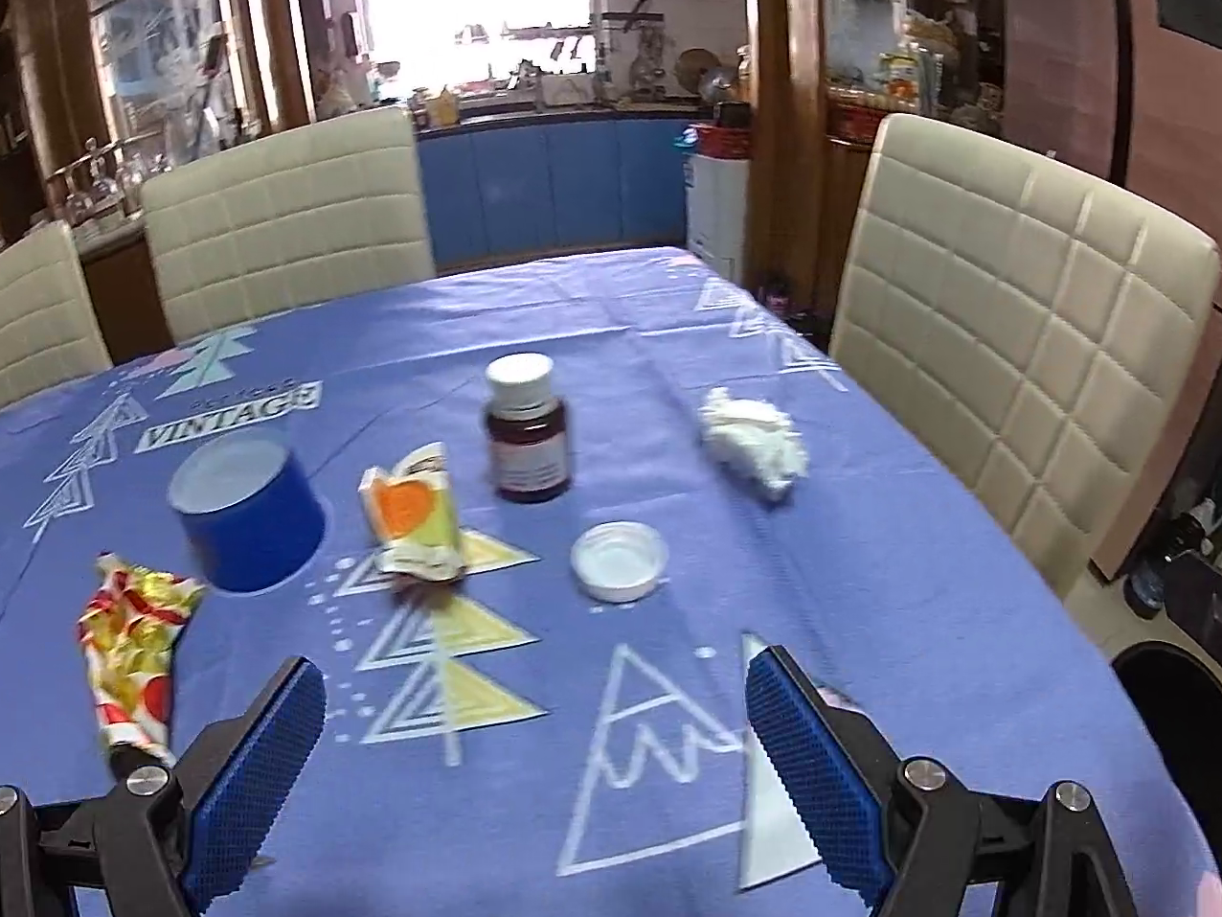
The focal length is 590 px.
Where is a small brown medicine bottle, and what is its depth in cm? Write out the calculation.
Location: (527, 418)
Opposite edges: (522, 354), (532, 502)
Size in the image = sqrt((532 - 522)^2 + (502 - 354)^2) = 148 px
Physical size ≈ 7.6 cm
Distance = focal length * physical size / size in the image = 590 * 7.6 / 148 = 30.3 cm
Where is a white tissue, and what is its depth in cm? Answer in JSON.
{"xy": [745, 435], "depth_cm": 28.3}
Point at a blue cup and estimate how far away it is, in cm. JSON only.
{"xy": [250, 513], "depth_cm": 25.8}
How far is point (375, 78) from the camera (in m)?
2.62
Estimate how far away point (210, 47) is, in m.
1.11
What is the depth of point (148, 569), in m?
0.29
